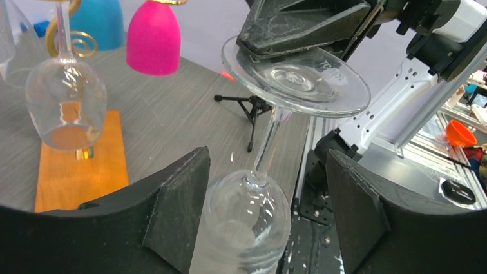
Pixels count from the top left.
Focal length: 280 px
- Figure out the distance from the fingertips to the stem at pixel <64, 27>. In cm, please. Round it. Tell me briefly.
- Distance is 23 cm.
